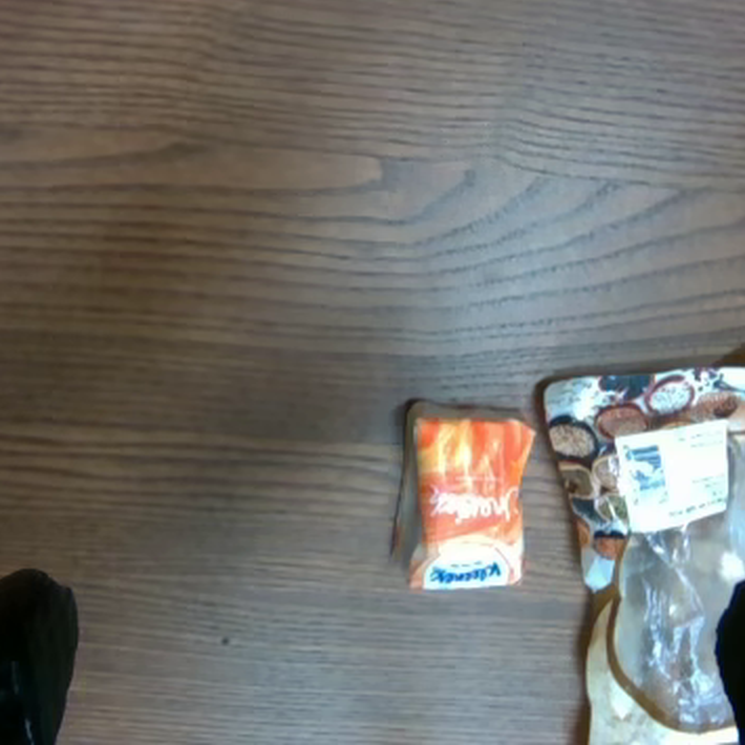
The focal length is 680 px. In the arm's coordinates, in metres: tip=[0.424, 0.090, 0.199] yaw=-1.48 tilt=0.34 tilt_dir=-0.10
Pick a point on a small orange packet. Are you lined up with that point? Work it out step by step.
Small orange packet: at (469, 443)
Where the gripper would land: (356, 389)
Error right in the picture ≈ 0.046 m
Error up in the picture ≈ -0.018 m
Picture right, in the arm's axes = (cos(yaw), sin(yaw)) = (cos(-1.48), sin(-1.48)) = (0.091, -0.996)
Picture up, in the arm's axes = (-sin(yaw), cos(yaw)) = (0.996, 0.091)
Move = error right × picture right + error up × picture up = 0.046 × (0.091, -0.996) + (-0.018) × (0.996, 0.091) = (-0.014, -0.047) m
Goal = tip + move = (0.424, 0.090) + (-0.014, -0.047) = (0.410, 0.043) m
Length of the move = √((-0.014)² + (-0.047)²) = 0.049 m
Lined up (within 0.02 m)? 0.049 ≥ 0.02, so no
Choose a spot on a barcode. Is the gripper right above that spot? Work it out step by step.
Barcode: at (647, 460)
Where the gripper would land: (356, 389)
Error right in the picture ≈ 0.121 m
Error up in the picture ≈ -0.026 m
Picture right, in the arm's axes = (cos(yaw), sin(yaw)) = (cos(-1.48), sin(-1.48)) = (0.091, -0.996)
Picture up, in the arm's axes = (-sin(yaw), cos(yaw)) = (0.996, 0.091)
Move = error right × picture right + error up × picture up = 0.121 × (0.091, -0.996) + (-0.026) × (0.996, 0.091) = (-0.015, -0.123) m
Goal = tip + move = (0.424, 0.090) + (-0.015, -0.123) = (0.409, -0.033) m
Length of the move = √((-0.015)² + (-0.123)²) = 0.124 m
Lined up (within 0.02 m)? 0.124 ≥ 0.02, so no
